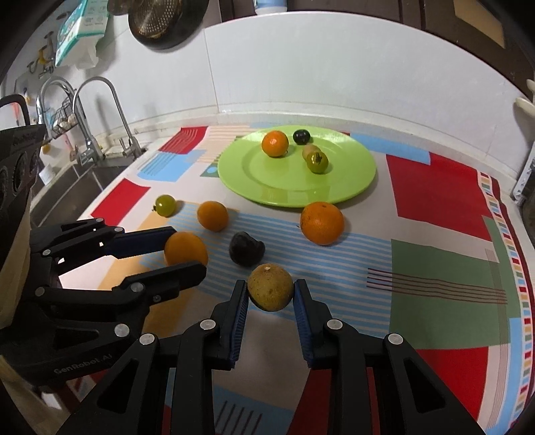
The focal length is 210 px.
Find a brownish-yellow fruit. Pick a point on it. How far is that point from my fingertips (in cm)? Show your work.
Where the fingertips would meet: at (272, 286), depth ≈ 12.9 cm
Brownish-yellow fruit: at (271, 286), depth ≈ 10.9 cm
Forward = object depth - fingertip depth = 10.9 - 12.9 = -2.0 cm
Right of the fingertips ≈ -0.1 cm
Down from the fingertips ≈ -0.6 cm
Straight-line distance = √(forward² + right² + down²) = √((-2.0)² + (-0.1)² + (-0.6)²) = 2.1 cm
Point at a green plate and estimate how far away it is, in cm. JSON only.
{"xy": [351, 187], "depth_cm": 22.0}
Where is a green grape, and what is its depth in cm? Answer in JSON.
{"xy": [166, 205], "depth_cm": 22.7}
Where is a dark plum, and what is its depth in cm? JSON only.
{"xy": [245, 249], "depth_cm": 16.8}
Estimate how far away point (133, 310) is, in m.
0.08
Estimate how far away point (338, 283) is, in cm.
16.4
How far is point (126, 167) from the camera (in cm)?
42.0
